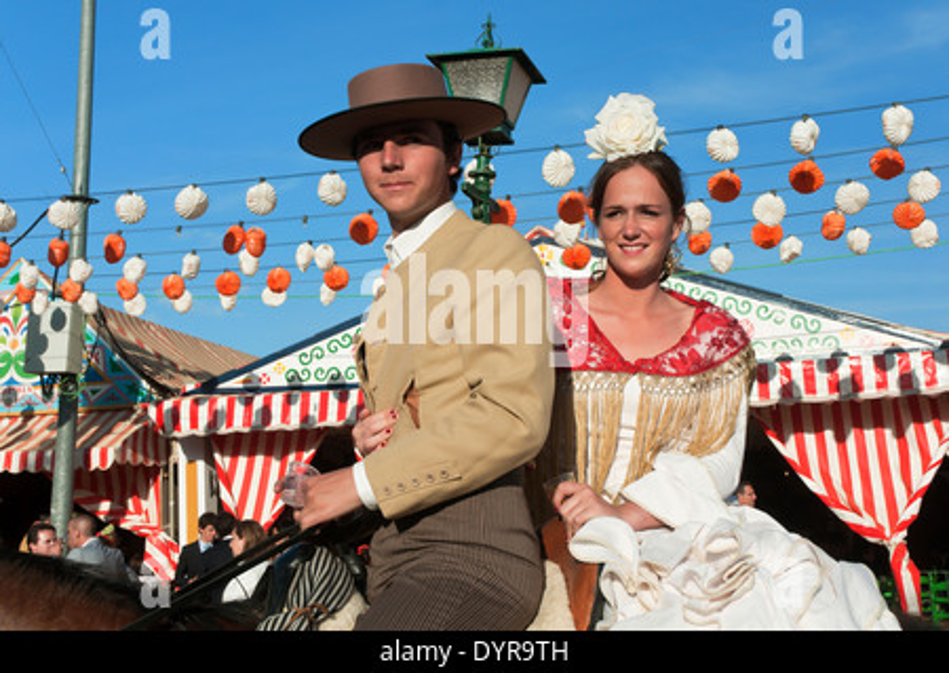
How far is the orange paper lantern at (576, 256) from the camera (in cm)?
1079.7
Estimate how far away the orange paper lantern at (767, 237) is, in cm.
971.9
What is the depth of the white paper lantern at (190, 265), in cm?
1091.4
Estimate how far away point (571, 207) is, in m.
9.438
